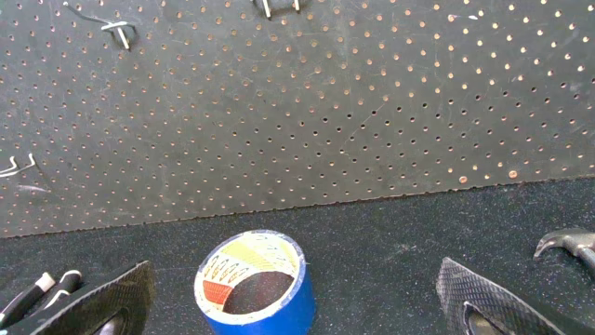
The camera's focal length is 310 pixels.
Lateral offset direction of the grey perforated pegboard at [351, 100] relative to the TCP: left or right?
Right
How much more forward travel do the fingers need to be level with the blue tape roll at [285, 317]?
2.5 in
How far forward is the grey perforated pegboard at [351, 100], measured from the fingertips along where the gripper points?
9.3 in
